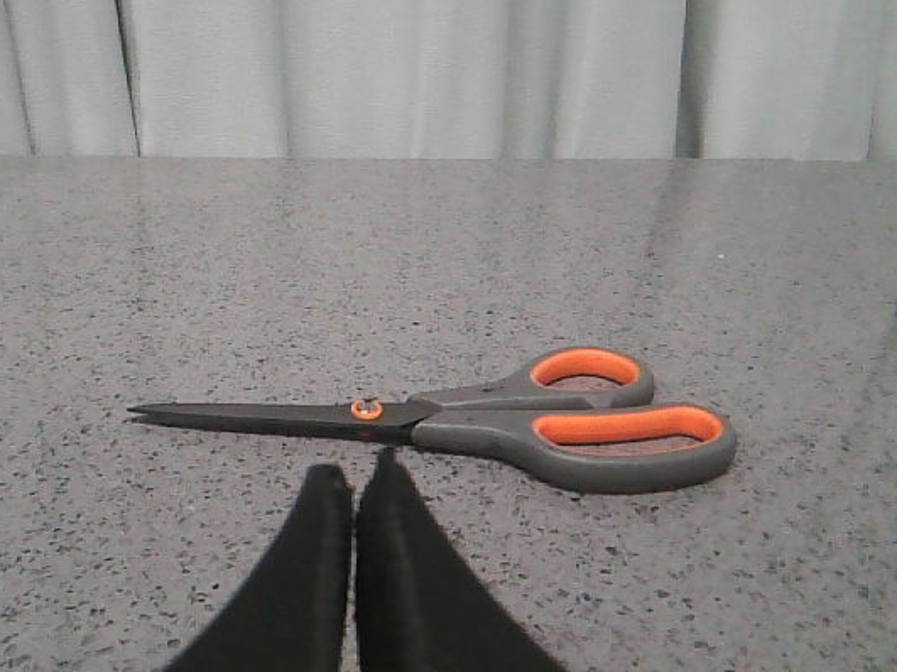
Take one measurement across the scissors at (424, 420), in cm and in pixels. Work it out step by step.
True size ≈ 19.8 cm
Edges: (139, 420), (727, 420)
Size in pixels = 727 − 139 = 588 px
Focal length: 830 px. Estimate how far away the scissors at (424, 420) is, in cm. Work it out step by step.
Distance from the camera = focal length × true size / size in pixels = 830 × 19.8 / 588 = 27.9 cm
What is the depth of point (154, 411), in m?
0.284
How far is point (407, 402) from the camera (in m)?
0.288
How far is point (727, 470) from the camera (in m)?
0.270
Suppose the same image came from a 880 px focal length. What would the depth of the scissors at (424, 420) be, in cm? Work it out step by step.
Distance from the camera = focal length × true size / size in pixels = 880 × 19.8 / 588 = 29.6 cm
